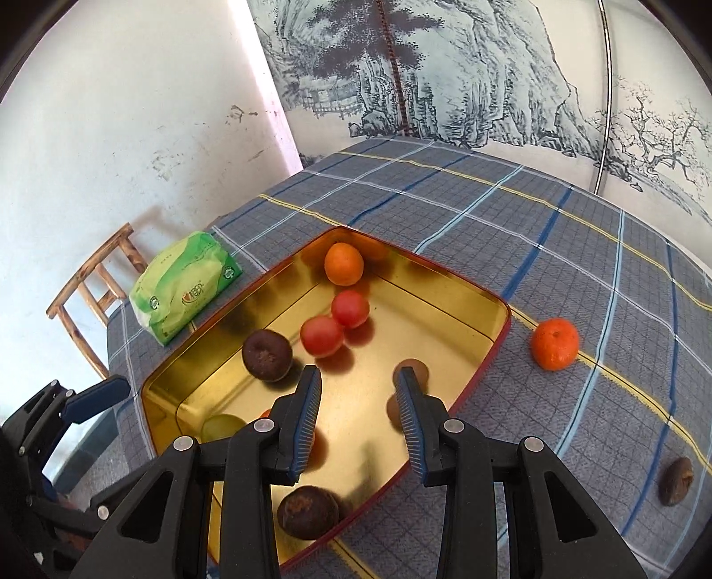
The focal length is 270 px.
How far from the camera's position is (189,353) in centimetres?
19.3

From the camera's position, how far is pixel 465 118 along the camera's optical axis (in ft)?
1.61

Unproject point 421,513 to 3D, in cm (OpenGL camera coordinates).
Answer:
(3.9, -12.8, -12.6)

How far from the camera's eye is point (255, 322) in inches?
9.26

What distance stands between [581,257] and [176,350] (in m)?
0.41

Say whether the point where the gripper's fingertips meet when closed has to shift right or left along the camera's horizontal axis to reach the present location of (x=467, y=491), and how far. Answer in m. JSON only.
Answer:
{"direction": "right", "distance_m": 0.025}

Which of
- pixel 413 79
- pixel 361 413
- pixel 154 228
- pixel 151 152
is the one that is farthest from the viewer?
pixel 154 228

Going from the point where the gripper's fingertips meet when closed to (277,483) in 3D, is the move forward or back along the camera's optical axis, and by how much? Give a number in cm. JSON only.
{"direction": "back", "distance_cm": 6.5}

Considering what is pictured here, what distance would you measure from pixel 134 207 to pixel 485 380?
1036 mm

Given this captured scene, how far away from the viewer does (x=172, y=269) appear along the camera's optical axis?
0.26 metres

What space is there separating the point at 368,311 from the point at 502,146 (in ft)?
1.80

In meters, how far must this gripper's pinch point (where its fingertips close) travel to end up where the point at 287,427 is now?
0.06

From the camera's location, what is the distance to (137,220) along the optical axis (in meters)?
0.68

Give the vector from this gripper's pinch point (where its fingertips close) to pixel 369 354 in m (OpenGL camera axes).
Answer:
(0.008, -0.005, -0.080)

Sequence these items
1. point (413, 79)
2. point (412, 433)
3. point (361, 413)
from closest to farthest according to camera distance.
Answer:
point (412, 433)
point (361, 413)
point (413, 79)

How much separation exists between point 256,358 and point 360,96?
737 mm

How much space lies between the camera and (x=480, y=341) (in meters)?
0.20

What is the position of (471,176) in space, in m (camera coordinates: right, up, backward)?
(0.184, 0.201, -0.382)

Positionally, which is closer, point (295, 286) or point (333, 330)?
point (333, 330)

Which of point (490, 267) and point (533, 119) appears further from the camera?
point (533, 119)

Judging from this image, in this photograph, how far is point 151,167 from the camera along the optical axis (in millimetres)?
634

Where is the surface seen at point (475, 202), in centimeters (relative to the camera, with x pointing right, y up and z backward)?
(15.9, 13.2, -32.7)

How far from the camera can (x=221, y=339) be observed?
214mm

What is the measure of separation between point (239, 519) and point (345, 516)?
4.95 inches

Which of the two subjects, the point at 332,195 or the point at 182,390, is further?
the point at 332,195

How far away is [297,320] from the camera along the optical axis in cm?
24.5

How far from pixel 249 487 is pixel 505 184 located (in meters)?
0.46
